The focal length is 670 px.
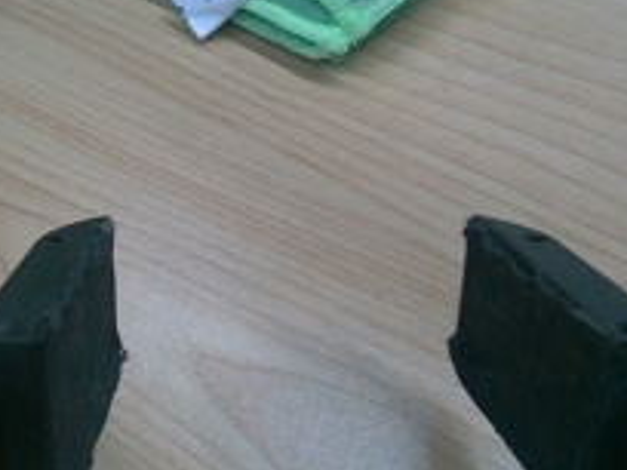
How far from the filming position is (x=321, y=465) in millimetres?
117

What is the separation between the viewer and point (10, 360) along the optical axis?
0.062 metres

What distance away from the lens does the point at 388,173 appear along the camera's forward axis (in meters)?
0.161

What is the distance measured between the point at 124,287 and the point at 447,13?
126mm

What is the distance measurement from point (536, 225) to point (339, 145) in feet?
0.160

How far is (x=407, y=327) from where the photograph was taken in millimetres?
134

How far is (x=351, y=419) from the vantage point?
4.81 inches

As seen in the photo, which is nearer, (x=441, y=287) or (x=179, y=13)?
(x=441, y=287)

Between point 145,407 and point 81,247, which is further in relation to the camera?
point 145,407

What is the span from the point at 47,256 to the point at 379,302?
0.248 ft

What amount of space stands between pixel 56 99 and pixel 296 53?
69 mm

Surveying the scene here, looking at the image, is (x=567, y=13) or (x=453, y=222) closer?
(x=453, y=222)

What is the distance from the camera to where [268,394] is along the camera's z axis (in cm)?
12.5

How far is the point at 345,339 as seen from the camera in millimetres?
132

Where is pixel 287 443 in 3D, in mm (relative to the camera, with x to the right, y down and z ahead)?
(-5, 37, 119)

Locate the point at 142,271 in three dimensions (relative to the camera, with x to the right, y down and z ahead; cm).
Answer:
(-3.7, 0.8, 14.2)

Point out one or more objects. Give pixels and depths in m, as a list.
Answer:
- small white tag [204,4]: 0.191 m

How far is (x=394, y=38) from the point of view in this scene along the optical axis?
7.64 inches
